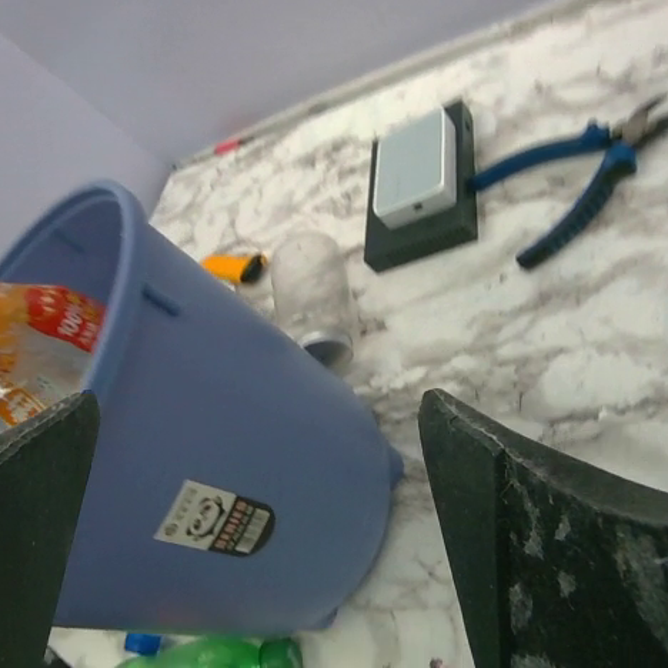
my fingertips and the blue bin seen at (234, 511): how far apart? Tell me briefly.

My estimate: 5.6 inches.

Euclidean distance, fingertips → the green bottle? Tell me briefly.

I estimate 13.2 inches.

